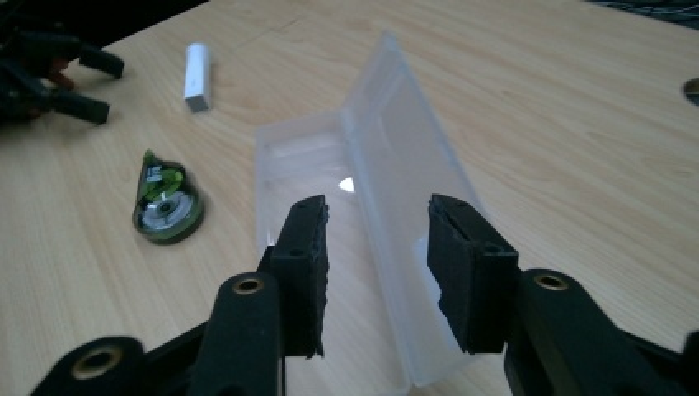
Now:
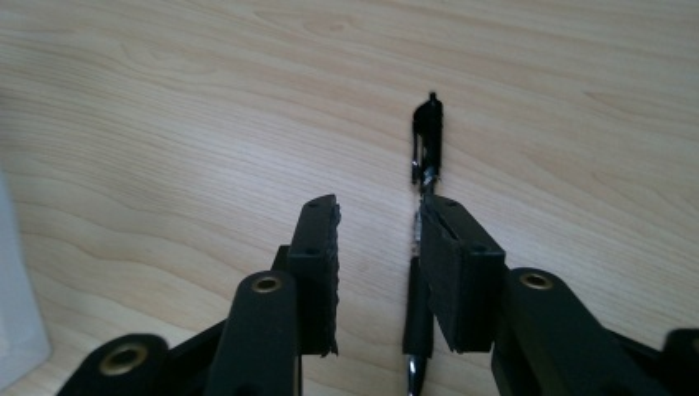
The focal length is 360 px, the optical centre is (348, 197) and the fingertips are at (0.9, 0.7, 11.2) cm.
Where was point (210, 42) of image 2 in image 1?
[542, 149]
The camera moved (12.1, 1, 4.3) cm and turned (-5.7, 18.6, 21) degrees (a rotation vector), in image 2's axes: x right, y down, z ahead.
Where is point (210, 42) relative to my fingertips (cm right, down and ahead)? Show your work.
Same point in image 1: (542, 149)
Lens distortion: small
Corrected for the turn = (542, 149) rotated by (5.7, -18.6, -21) degrees = (382, 77)
Disparity in x = 382 - 210 = 172 px
Pixels from centre = 382 - 348 = 34 px
Depth = (focal length * move right - pixels from centre * move ahead) / disparity = (360 * 12.1 - 34 * 4.3) / 172 = (4356 - 146.2) / 172 = 4209.8 / 172 = 24.5 cm
Right of the camera: about -9.5 cm
Down from the camera: about -10.7 cm
From the fingertips = (right, down, depth) - fingertips = (-9.5, -10.7, 24.5) - (0.9, 0.7, 11.2) = (-10.4, -11.4, 13.3) cm
If I closed now, would that point be between the fingertips? no
